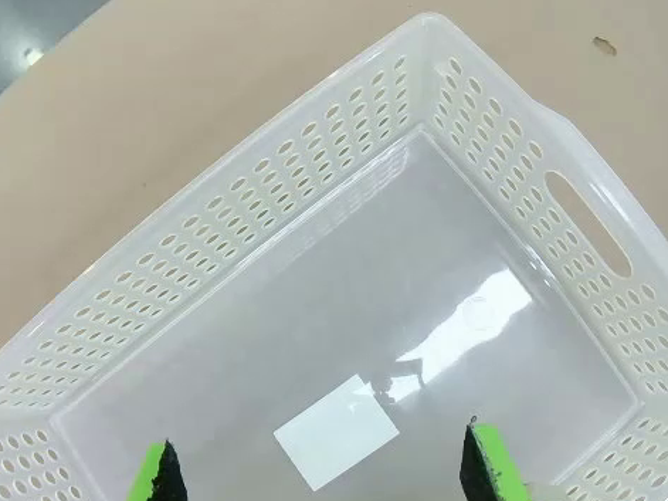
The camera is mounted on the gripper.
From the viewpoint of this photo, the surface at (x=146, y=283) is 0.213 m away.
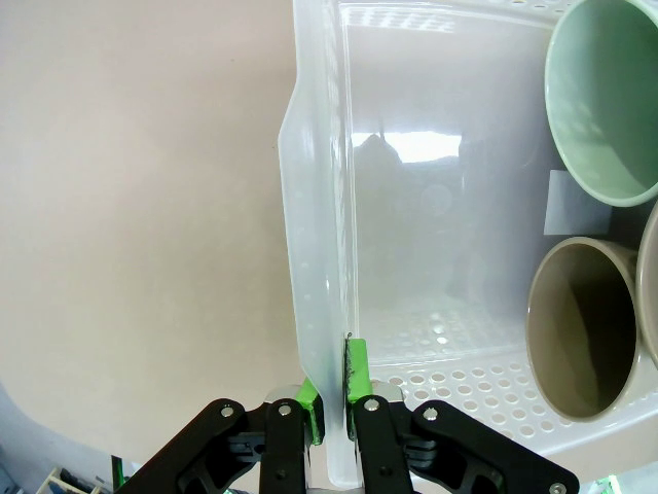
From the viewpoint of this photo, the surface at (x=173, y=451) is 0.082 m away.
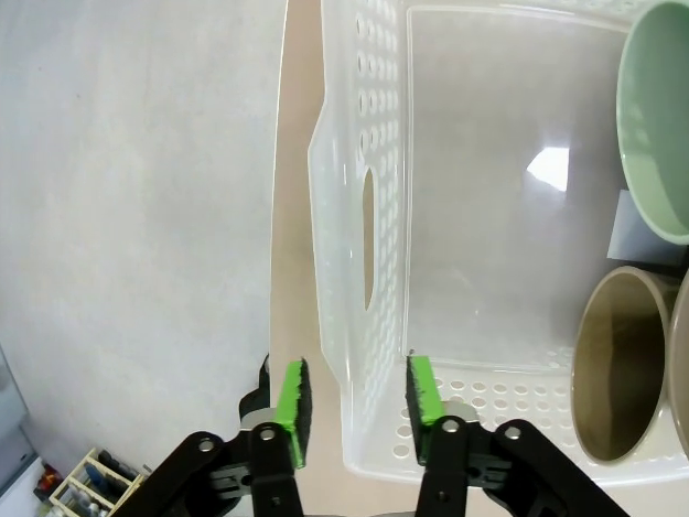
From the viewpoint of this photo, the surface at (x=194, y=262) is 1.404 m away.
